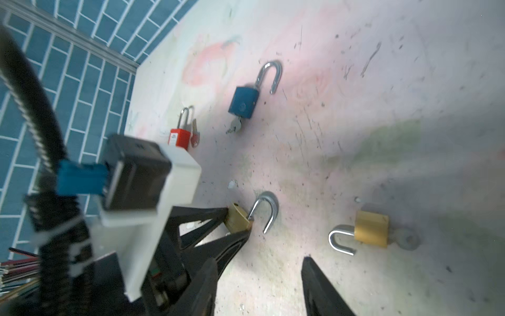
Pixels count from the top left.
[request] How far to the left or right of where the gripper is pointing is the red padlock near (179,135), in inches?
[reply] Probably 5.2 inches to the left.
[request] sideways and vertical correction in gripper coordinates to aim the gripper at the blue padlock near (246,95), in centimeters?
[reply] Move 1.0 centimeters to the left and 5.9 centimeters up.
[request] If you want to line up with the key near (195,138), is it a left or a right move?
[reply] Easy: left.
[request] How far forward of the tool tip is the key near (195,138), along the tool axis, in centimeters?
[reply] Roughly 23.6 centimeters.
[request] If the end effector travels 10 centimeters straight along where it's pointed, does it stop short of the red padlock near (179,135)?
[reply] yes
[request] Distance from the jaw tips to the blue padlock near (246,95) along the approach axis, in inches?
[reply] About 7.0 inches along the axis.
